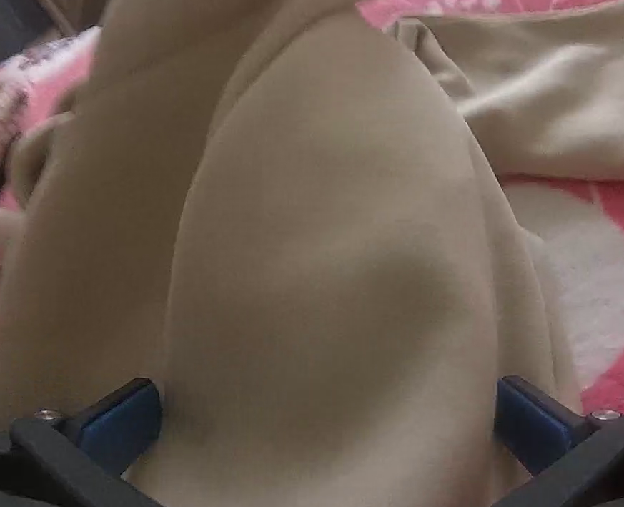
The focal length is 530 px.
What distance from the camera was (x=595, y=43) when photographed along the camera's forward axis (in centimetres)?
23.5

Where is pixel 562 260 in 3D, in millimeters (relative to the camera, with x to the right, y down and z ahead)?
(93, 2, 182)

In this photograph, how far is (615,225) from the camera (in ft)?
0.596

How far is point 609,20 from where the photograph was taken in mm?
234

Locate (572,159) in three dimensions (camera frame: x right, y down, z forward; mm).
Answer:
(107, -39, 199)

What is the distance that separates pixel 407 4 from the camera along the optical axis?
336 millimetres

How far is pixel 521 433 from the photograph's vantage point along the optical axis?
0.331 feet

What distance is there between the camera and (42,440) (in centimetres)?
7.7

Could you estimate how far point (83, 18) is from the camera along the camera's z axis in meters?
1.443

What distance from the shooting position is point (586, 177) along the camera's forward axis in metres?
0.199

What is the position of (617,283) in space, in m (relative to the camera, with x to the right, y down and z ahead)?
(0.108, 0.010, 0.167)

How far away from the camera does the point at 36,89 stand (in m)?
0.524
